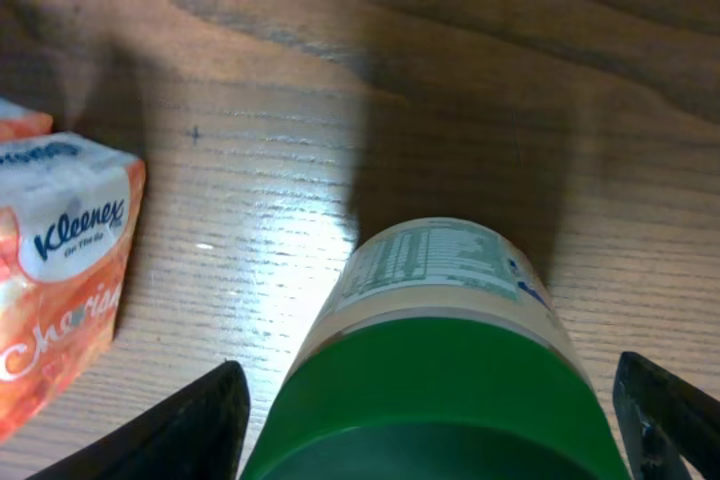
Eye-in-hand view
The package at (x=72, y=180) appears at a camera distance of 10.3 cm.
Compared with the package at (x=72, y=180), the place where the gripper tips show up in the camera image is lower.
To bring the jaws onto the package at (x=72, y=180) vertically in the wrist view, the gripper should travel 4.1 cm up.
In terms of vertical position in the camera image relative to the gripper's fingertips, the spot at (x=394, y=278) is further up.
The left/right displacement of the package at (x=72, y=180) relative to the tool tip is 8.4 cm to the left.
